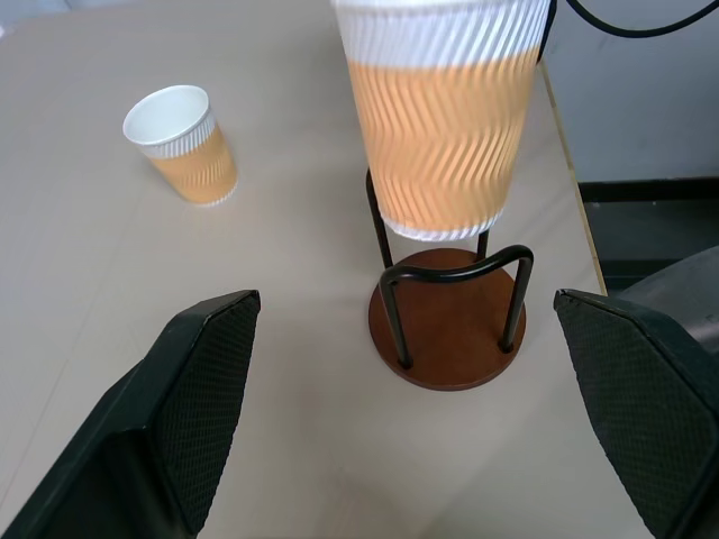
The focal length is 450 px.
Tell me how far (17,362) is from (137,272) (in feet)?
0.38

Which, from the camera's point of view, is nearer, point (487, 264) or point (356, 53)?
point (356, 53)

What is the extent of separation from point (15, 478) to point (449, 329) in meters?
0.31

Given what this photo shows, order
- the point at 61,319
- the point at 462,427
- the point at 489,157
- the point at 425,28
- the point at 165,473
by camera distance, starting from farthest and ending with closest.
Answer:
1. the point at 61,319
2. the point at 462,427
3. the point at 489,157
4. the point at 425,28
5. the point at 165,473

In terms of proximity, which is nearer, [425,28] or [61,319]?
[425,28]

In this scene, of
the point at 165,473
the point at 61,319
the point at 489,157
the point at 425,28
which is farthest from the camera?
the point at 61,319

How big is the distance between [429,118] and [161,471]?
129 millimetres

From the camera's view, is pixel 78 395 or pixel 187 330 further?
pixel 78 395

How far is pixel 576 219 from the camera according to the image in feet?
1.09

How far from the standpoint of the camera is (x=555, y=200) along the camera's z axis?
344mm

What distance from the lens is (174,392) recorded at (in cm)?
6.4

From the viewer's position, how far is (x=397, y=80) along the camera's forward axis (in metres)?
0.14

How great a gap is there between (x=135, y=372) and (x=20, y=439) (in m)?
0.34

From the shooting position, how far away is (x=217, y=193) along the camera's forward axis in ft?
1.32

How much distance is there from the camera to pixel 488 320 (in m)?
0.29

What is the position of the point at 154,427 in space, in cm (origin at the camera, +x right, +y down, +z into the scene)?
(-2.8, 2.1, 5.9)

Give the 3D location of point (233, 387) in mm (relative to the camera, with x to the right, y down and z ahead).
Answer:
(-25, 23, 86)

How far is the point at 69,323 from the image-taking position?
361 mm

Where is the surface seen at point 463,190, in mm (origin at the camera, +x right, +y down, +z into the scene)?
(40, -32, 172)

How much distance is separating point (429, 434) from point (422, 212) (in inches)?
5.88

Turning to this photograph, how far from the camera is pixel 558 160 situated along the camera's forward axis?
1.193 ft

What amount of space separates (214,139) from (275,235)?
0.307ft

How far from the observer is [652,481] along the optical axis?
7.0 cm
